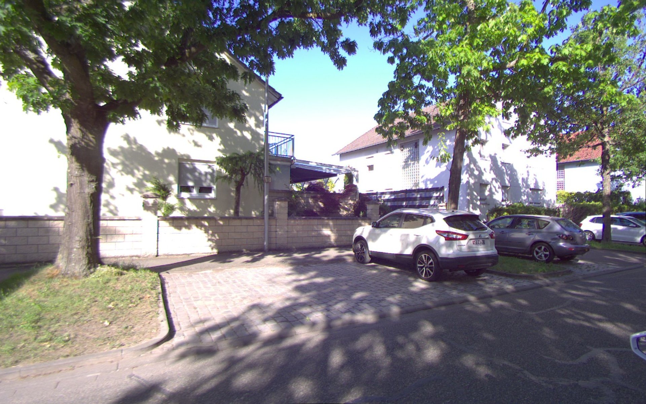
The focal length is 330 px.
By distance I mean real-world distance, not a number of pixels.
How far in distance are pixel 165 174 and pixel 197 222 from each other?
10.7ft

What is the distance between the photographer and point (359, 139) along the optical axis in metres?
31.0

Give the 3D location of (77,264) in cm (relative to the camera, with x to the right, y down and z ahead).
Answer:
(-442, 103, 591)

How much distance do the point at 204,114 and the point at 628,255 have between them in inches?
579

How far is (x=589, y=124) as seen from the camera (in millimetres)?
15909

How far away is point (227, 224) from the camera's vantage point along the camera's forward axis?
418 inches

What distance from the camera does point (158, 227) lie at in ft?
31.5

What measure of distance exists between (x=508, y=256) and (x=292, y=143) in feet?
31.3

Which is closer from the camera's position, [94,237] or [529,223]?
[94,237]

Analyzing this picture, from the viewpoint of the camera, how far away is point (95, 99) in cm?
618

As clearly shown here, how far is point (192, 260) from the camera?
8.93m

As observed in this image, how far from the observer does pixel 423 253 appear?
772cm

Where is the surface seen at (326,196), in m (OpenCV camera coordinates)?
(0.02, -0.33, 14.22)

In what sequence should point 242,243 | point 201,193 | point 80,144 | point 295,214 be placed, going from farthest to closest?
1. point 201,193
2. point 295,214
3. point 242,243
4. point 80,144

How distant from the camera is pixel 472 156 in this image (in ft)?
68.5

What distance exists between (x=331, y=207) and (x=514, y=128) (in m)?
8.78

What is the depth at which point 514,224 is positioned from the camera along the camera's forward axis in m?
11.5

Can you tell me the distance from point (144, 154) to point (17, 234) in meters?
4.61

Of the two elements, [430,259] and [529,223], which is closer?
[430,259]

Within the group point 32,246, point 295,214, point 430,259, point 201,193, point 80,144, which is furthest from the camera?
point 201,193

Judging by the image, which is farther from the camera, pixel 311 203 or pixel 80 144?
pixel 311 203

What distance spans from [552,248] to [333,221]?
7.14 metres

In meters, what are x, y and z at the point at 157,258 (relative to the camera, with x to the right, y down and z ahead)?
(-4.62, 1.42, 9.13)
